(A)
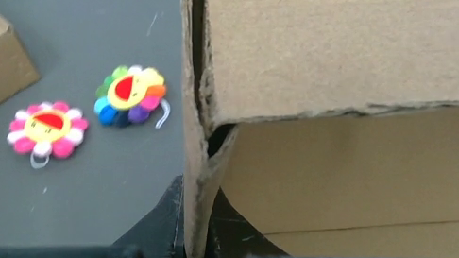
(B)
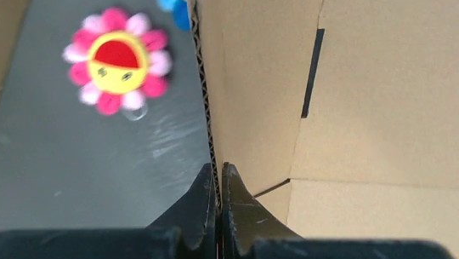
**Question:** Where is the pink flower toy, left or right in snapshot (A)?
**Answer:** left

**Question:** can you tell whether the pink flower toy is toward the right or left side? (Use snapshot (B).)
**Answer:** left

